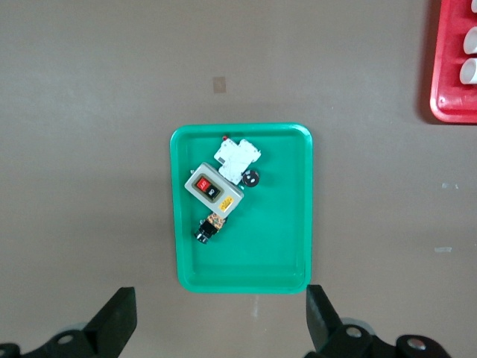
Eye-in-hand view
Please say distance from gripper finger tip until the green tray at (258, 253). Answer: 434 mm
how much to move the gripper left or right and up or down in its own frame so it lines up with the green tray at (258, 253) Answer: right by 46 mm, then down by 120 mm
